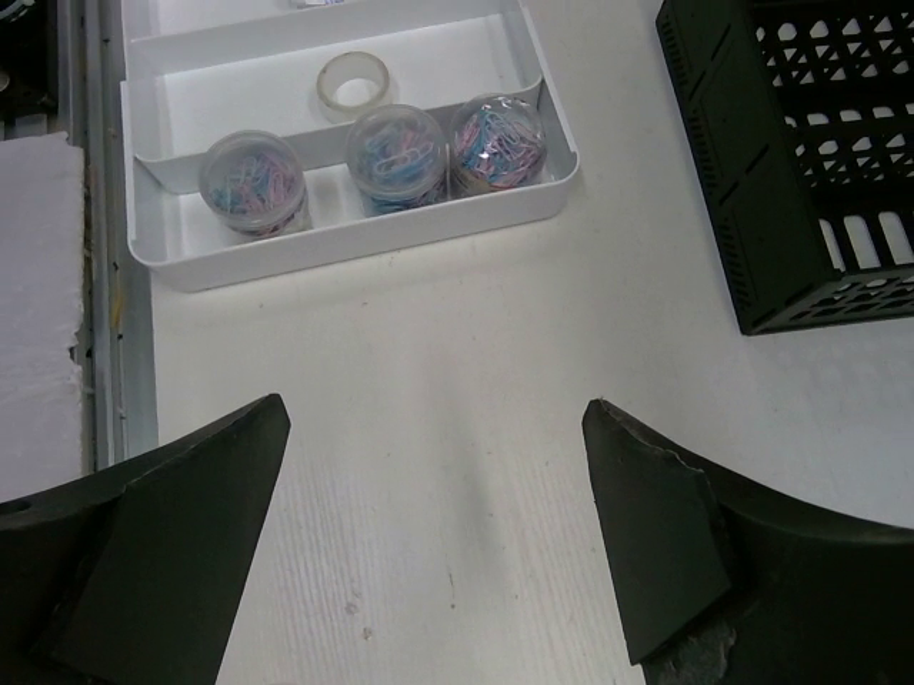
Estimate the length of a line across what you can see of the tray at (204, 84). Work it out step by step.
Real span ≈ 26.5 cm
Edge pixels: (125, 171), (556, 99)
Span in the image = √((556 - 125)² + (171 - 99)²) = 437 px
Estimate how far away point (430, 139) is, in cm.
32.6
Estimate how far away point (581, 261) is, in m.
0.36
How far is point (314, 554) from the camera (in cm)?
31.2
